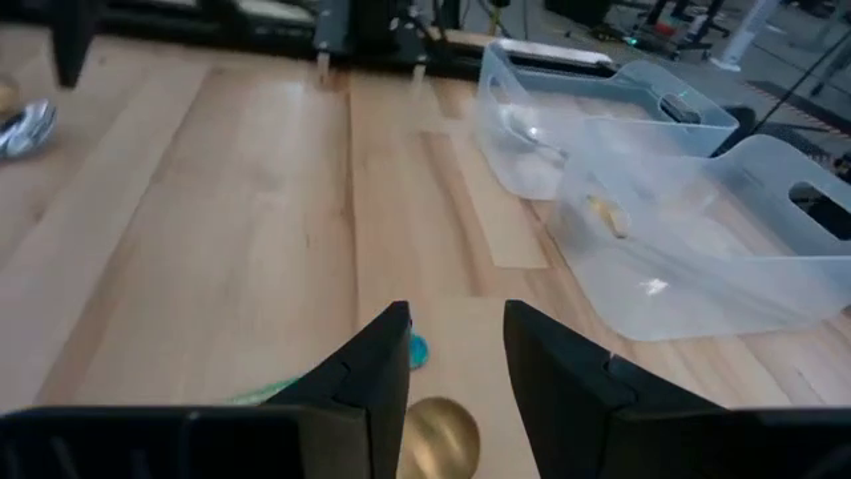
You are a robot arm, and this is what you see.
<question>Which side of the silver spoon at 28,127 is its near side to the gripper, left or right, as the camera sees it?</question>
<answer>Right.</answer>
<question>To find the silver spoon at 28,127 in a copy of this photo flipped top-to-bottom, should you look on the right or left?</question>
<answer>Left.</answer>
